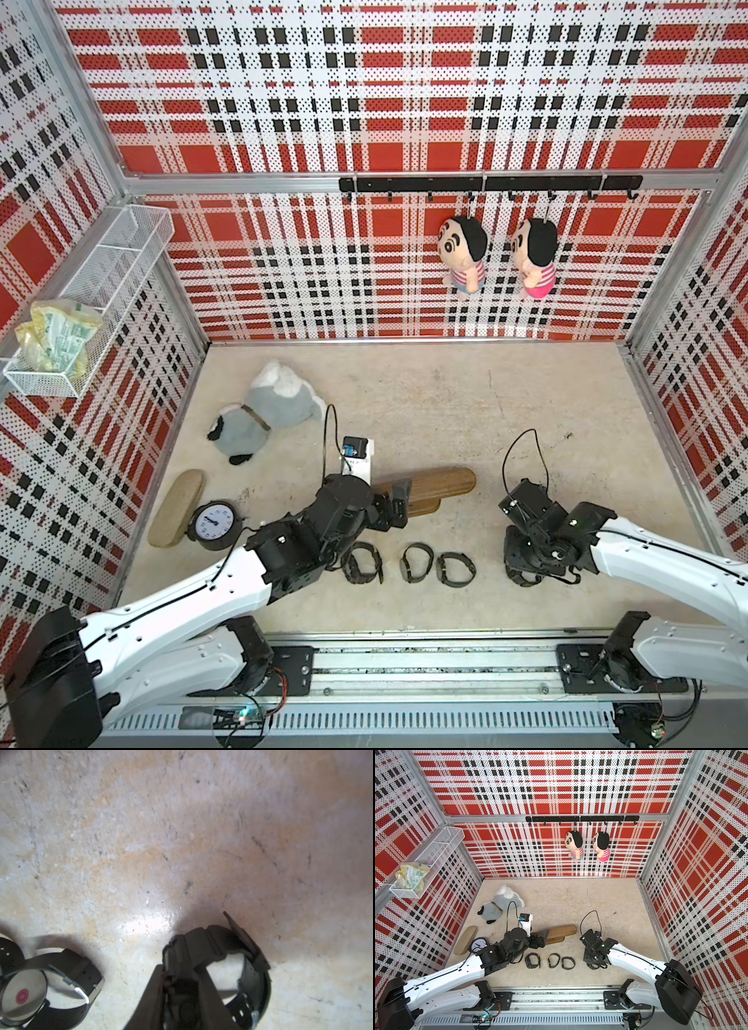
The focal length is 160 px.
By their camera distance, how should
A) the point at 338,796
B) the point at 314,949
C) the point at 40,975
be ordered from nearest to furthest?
the point at 338,796 → the point at 314,949 → the point at 40,975

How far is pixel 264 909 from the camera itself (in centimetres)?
10.8

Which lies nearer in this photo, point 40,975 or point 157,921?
point 157,921

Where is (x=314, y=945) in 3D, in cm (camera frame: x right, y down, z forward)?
(8.6, 3.5, 11.1)

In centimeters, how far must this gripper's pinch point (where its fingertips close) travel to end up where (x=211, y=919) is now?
4.1

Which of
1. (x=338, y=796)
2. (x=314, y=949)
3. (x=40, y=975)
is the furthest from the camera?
(x=40, y=975)

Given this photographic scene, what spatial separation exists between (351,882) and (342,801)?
0.044 meters

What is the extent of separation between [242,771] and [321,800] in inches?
1.80

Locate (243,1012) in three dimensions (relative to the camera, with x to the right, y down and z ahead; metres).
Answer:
(0.039, 0.079, 0.111)

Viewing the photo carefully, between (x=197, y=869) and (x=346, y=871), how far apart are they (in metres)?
0.088

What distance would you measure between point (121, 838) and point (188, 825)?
0.047 metres

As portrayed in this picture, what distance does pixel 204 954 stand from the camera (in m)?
0.086

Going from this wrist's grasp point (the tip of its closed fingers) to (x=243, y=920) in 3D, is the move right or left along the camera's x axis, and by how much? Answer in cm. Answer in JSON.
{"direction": "right", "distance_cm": 4.4}

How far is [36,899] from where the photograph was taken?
0.414 ft

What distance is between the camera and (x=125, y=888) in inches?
4.52

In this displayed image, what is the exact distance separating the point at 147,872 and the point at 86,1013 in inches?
4.67

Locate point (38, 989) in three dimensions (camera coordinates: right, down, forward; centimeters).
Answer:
(-13.6, 8.5, 13.8)

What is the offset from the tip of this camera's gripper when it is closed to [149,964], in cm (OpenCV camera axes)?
(-2.7, 0.8, 3.4)

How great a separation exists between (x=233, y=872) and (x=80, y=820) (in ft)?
0.363

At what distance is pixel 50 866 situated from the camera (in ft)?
0.384

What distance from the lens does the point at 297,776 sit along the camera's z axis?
88 mm

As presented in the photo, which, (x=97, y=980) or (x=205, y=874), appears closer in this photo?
(x=205, y=874)

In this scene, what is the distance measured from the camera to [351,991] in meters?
0.117

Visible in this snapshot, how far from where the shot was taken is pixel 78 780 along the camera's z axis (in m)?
0.099

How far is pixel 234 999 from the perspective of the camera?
0.120 metres

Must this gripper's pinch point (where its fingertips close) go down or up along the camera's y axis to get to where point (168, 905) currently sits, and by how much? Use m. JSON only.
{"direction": "up", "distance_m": 0.039}

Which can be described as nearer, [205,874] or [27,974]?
[205,874]
